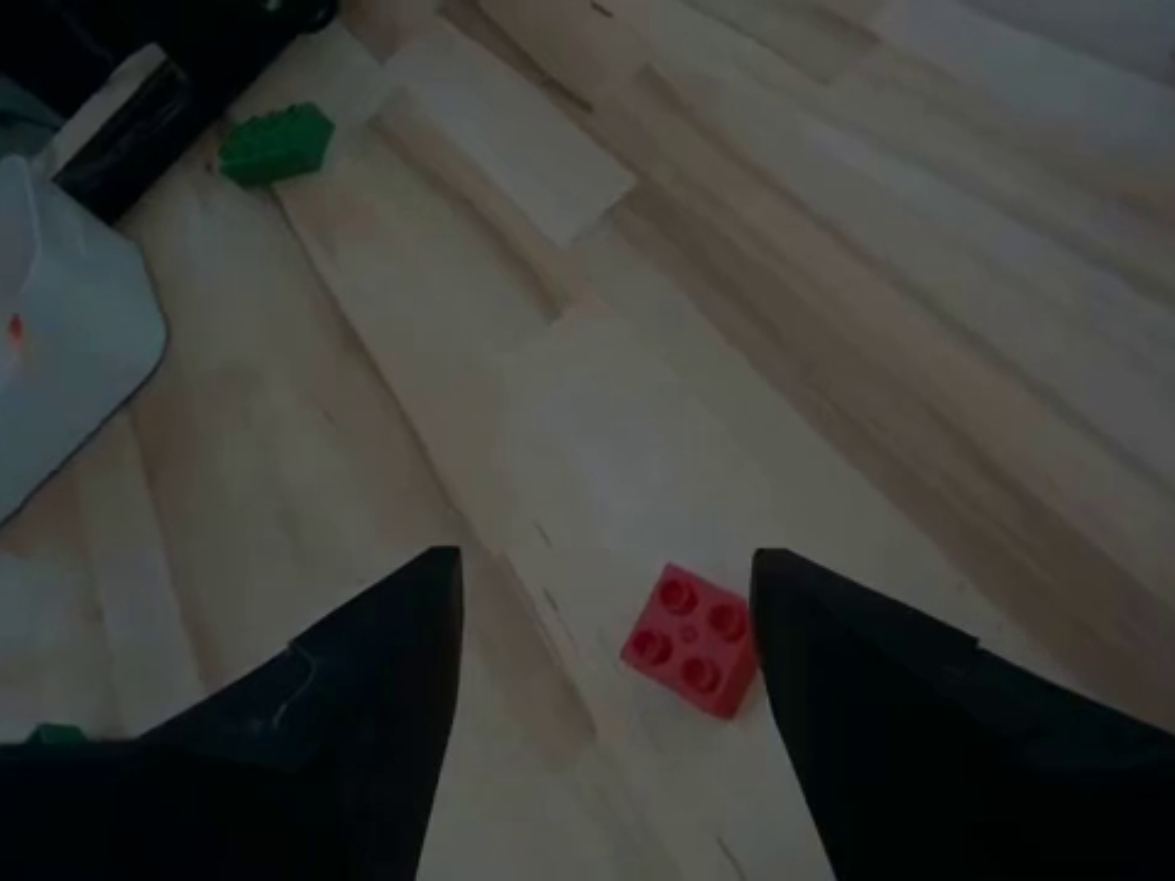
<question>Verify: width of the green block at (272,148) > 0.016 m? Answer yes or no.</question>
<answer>Yes.</answer>
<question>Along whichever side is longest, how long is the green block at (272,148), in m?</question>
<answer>0.069 m.</answer>
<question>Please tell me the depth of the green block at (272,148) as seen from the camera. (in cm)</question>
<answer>43.5 cm.</answer>
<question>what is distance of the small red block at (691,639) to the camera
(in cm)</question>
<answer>22.0 cm.</answer>
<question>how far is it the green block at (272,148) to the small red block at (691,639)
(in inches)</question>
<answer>14.2 in.</answer>
